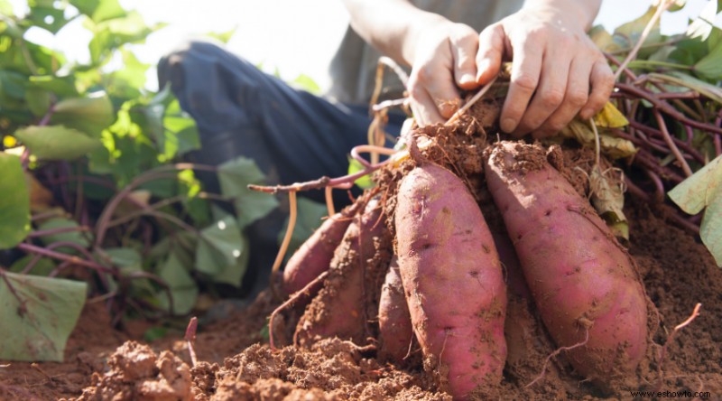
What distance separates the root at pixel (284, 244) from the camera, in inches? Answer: about 29.6 in
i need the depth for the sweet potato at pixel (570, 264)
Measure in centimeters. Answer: about 62.3 cm
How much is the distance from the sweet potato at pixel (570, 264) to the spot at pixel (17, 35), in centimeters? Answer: about 69.0 cm
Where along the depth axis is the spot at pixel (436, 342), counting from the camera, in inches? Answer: about 24.2 in
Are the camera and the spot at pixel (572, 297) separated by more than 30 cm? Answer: yes
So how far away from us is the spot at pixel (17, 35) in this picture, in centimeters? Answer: about 99.6 cm
